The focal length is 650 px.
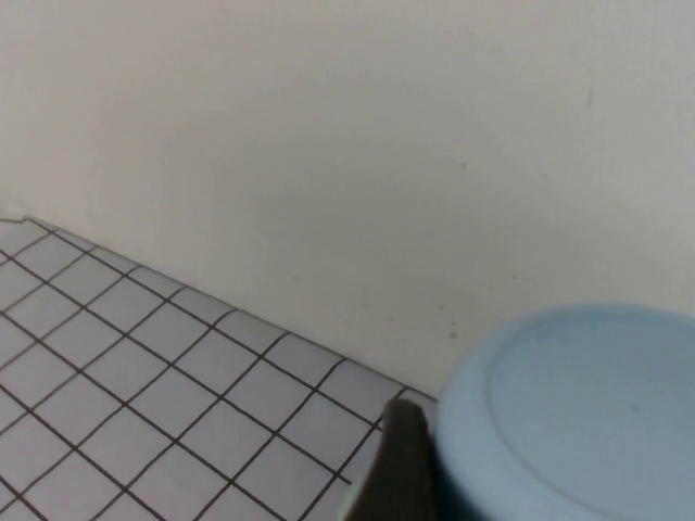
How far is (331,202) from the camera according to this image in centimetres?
33.7

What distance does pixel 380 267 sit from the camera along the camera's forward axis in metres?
0.348

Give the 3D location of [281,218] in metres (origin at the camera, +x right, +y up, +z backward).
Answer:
(-0.032, 0.028, -0.369)

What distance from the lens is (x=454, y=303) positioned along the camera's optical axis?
0.333 metres

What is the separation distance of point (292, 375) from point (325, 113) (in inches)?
6.80

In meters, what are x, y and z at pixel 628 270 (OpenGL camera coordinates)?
(0.115, -0.001, -0.263)

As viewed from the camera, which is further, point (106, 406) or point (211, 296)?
point (211, 296)

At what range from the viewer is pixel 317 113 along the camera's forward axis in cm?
30.4

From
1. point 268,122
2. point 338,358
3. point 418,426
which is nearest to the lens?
point 418,426

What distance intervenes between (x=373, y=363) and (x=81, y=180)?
0.798ft

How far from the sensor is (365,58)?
0.270 metres

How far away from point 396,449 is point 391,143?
21.2cm

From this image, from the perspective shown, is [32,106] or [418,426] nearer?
[418,426]

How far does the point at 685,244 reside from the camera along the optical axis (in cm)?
24.3

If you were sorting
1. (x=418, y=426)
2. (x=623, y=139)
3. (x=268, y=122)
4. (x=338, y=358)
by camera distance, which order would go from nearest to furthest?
(x=418, y=426), (x=623, y=139), (x=268, y=122), (x=338, y=358)

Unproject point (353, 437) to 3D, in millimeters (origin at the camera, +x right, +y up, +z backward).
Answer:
(8, -95, -369)

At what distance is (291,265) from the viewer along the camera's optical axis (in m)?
0.391

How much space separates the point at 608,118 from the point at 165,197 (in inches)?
11.02

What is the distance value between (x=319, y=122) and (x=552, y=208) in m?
0.112

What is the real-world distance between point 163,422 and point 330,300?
0.118 meters

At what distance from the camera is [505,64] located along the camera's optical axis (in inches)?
9.41

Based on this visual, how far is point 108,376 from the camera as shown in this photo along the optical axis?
0.399m

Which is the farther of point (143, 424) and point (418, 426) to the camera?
point (143, 424)
